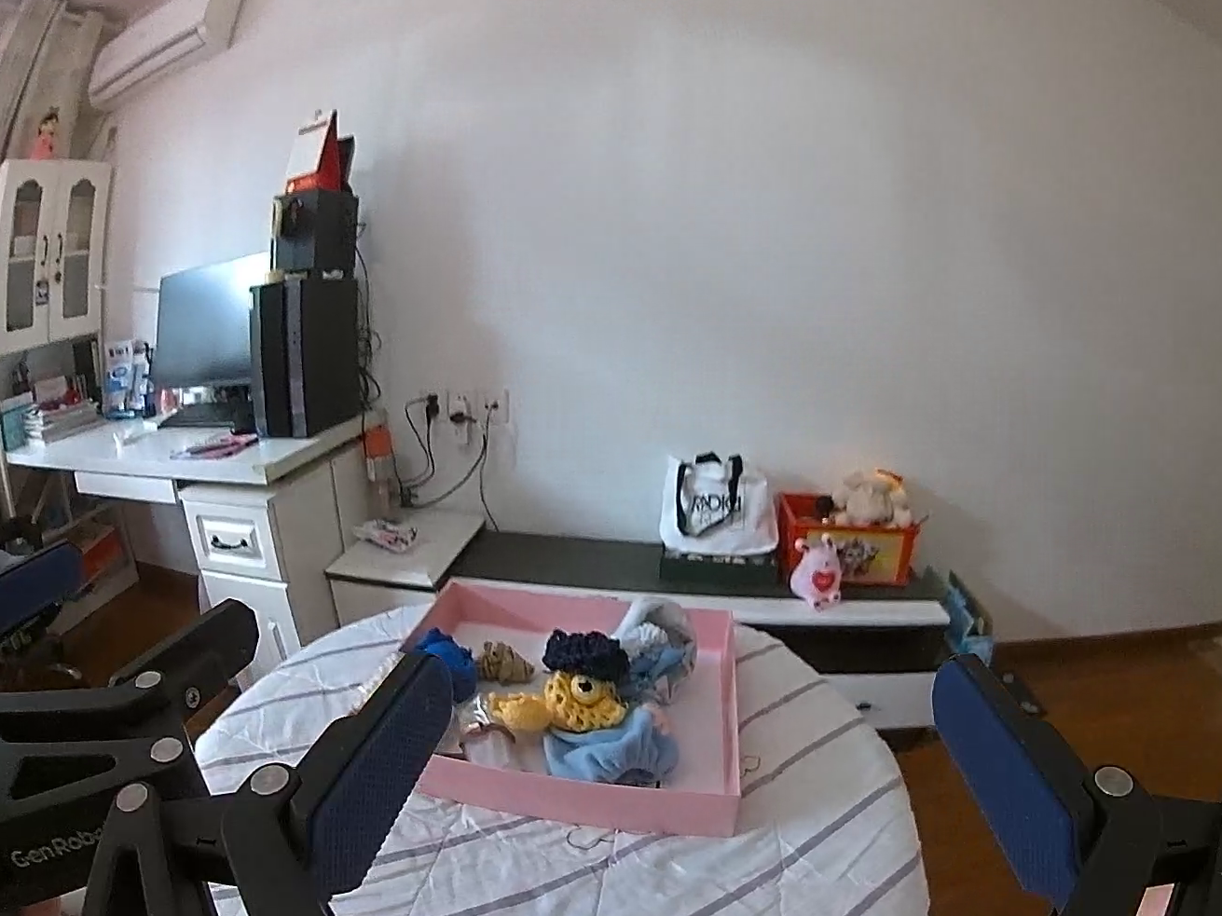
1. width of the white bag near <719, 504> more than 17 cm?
yes
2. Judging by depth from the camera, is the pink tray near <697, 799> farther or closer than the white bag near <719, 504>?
closer
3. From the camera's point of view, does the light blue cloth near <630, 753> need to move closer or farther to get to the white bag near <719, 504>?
farther
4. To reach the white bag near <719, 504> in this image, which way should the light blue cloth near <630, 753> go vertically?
up
